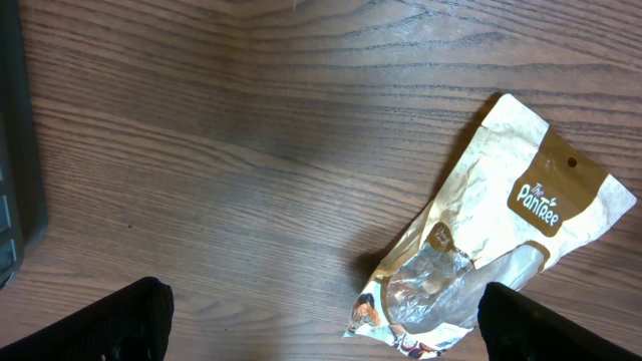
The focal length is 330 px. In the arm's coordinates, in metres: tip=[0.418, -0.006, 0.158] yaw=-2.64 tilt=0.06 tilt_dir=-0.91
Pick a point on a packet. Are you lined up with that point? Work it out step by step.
Packet: at (527, 202)
Spot straight below the gripper: (324, 142)
Error right in the image ≈ 0.156 m
Error up in the image ≈ -0.041 m
Image right, in the arm's axes = (cos(yaw), sin(yaw)) = (cos(-2.64), sin(-2.64)) = (-0.877, -0.481)
Image up, in the arm's axes = (-sin(yaw), cos(yaw)) = (0.481, -0.877)
Move = error right · image right + error up · image up = 0.156 · (-0.877, -0.481) + (-0.041) · (0.481, -0.877) = (-0.157, -0.039) m
New position = tip + move = (0.418, -0.006) + (-0.157, -0.039) = (0.261, -0.045) m
Distance to move = √((-0.157)² + (-0.039)²) = 0.162 m
Lined up (within 0.02 m)? 0.162 ≥ 0.02, so no
